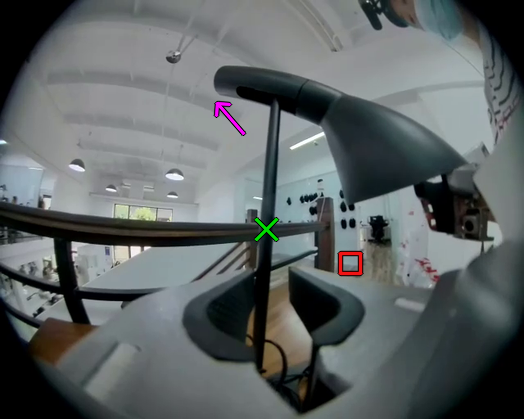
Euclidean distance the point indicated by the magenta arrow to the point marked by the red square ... 17.1ft.
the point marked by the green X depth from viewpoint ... 0.4ft.
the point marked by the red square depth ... 8.8ft.
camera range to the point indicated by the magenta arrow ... 7.7ft.
